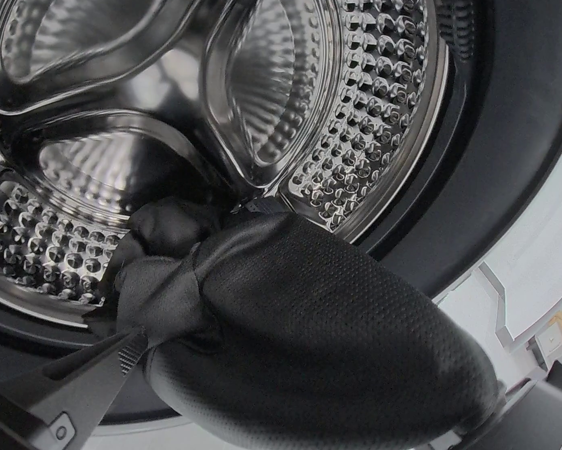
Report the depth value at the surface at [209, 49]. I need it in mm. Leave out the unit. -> 180
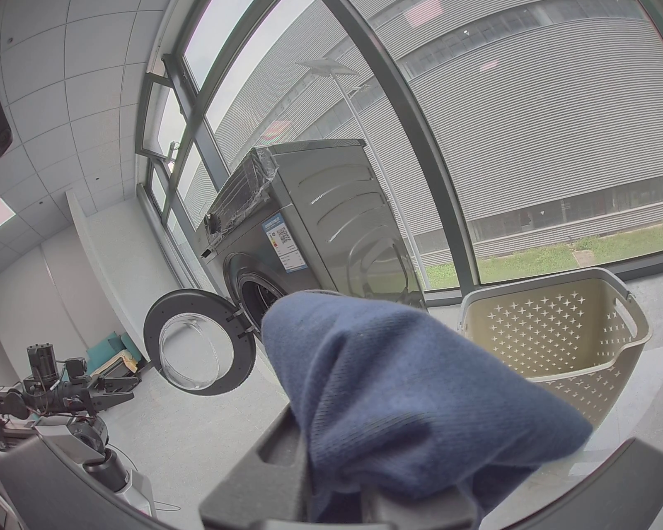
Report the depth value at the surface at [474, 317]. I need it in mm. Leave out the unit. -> 473
